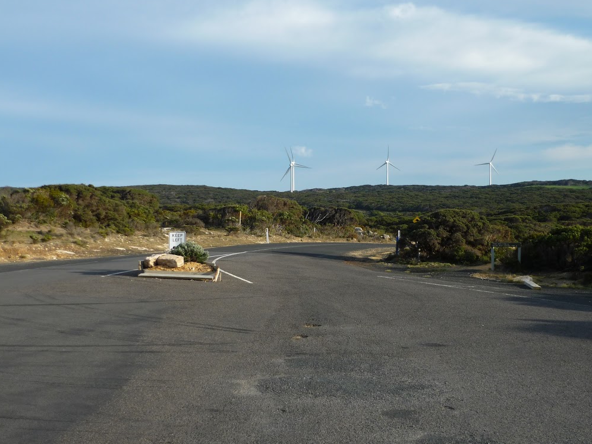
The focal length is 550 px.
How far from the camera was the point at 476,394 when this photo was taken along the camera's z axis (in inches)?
218

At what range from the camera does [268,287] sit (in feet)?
48.4

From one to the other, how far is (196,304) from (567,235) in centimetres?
1412

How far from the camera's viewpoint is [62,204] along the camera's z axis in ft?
117

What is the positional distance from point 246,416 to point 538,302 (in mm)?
9579

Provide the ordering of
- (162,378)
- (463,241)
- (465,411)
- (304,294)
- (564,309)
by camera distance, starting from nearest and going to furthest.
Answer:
1. (465,411)
2. (162,378)
3. (564,309)
4. (304,294)
5. (463,241)

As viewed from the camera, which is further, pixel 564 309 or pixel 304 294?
pixel 304 294

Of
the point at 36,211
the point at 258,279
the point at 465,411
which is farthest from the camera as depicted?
the point at 36,211

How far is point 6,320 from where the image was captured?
30.3ft

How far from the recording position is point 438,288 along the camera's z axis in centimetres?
1505

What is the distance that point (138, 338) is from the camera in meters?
8.06

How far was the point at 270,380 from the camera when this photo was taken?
603cm

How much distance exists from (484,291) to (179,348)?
31.6ft

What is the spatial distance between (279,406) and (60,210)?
33694mm

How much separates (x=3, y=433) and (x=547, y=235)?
20.4 meters

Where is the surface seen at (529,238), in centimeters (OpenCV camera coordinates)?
(951, 68, 2231)

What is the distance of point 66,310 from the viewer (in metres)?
10.3

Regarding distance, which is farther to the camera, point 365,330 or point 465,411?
point 365,330

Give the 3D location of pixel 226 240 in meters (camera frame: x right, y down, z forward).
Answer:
(-5.72, 1.53, 45.34)

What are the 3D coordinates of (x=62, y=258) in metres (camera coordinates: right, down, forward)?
(-10.88, 1.72, 25.57)

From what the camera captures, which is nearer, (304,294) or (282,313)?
(282,313)

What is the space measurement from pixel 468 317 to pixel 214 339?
4.91 metres

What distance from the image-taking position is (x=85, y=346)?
24.5 ft
